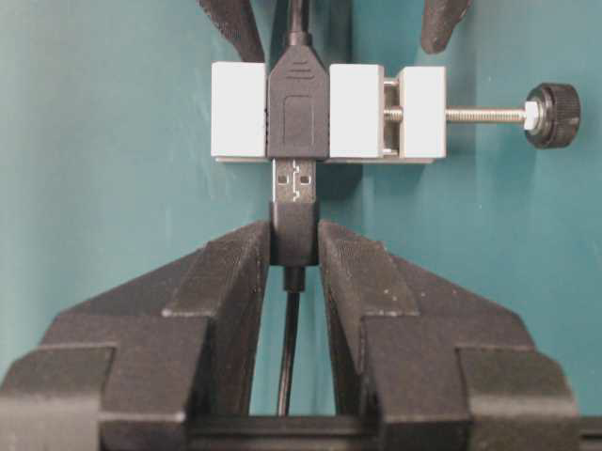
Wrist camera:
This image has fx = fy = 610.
- the white block @ [237, 82] max extent: 1 inch
- the white block @ [237, 82] distance from lens: 6 inches
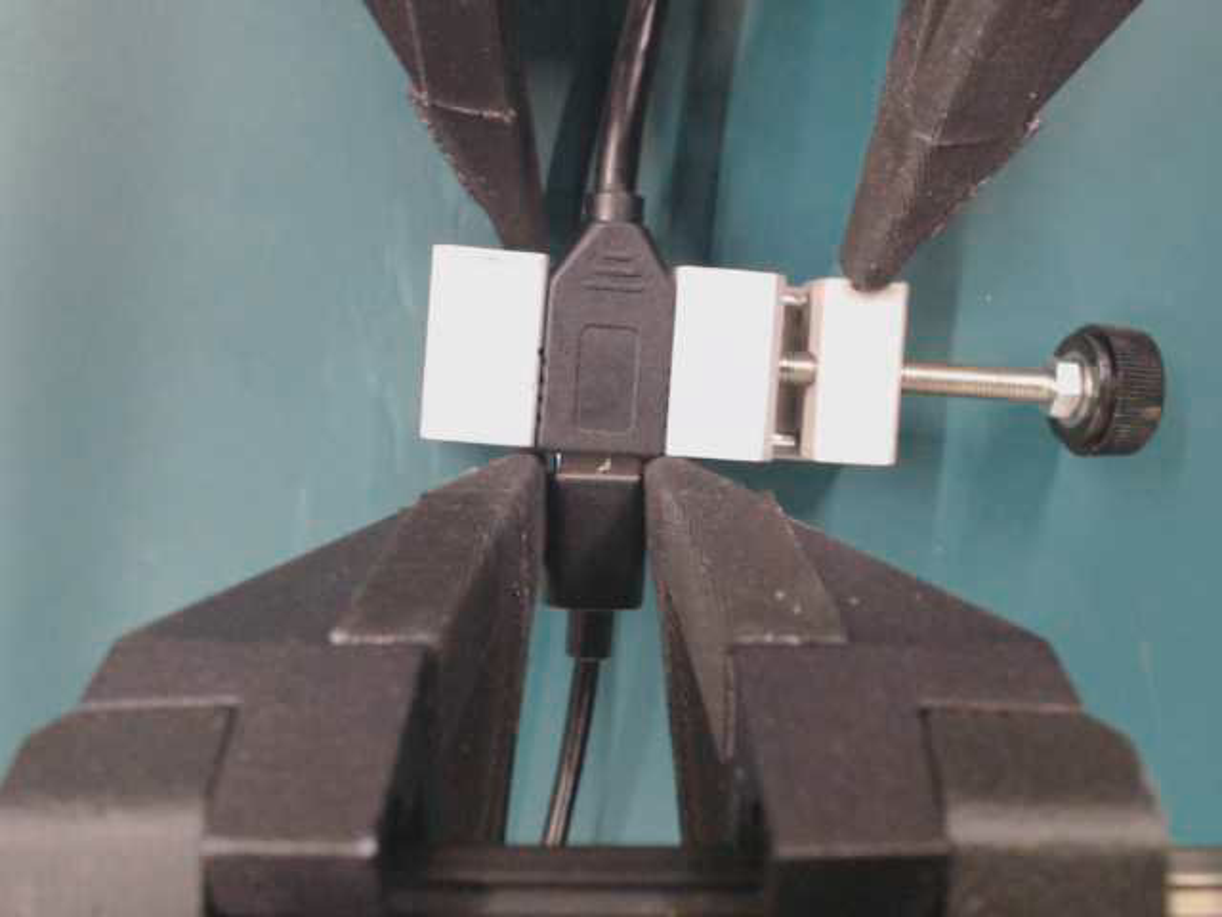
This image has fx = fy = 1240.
- the white clamp block @ [850, 411] max extent: 1 inch
- the white clamp block @ [850, 411] distance from lens: 6 inches
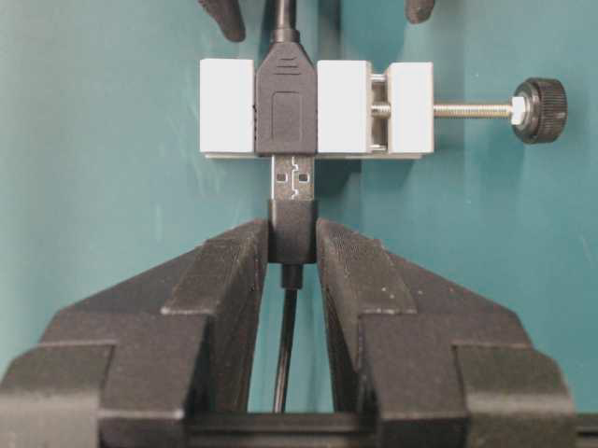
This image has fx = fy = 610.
- the white block @ [227, 89] distance from lens: 6 inches
